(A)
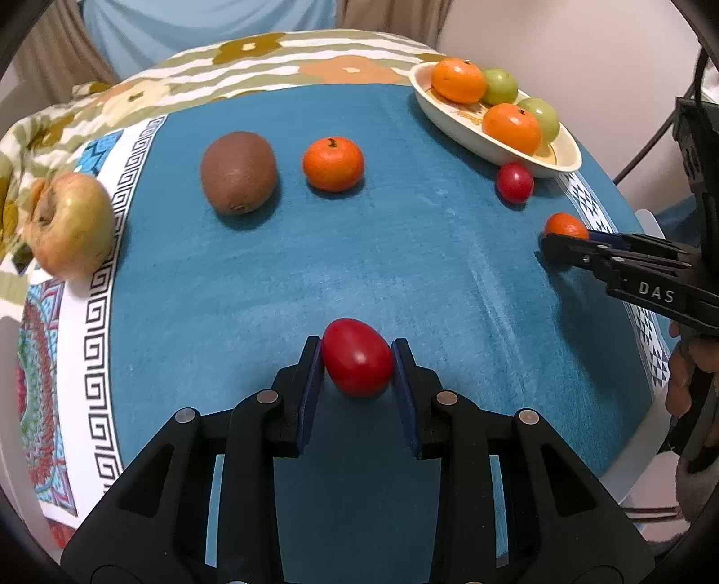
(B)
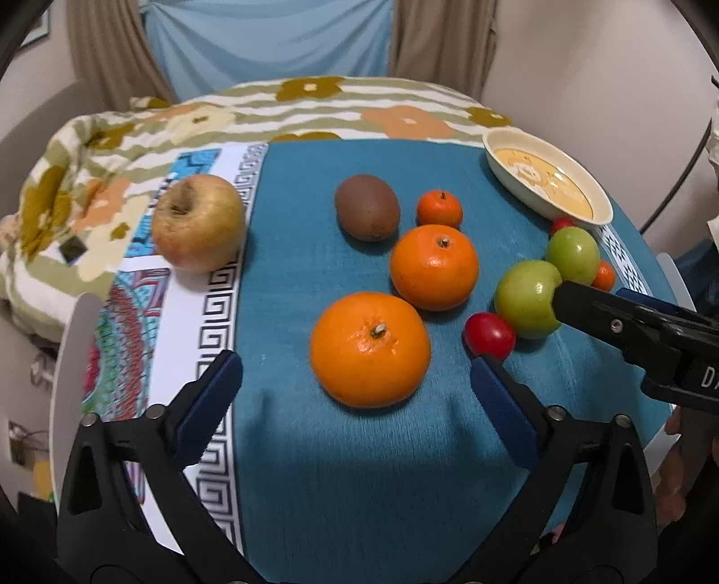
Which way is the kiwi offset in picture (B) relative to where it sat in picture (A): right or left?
right
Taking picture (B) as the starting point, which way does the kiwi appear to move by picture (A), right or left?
left
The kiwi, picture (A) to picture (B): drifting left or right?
right
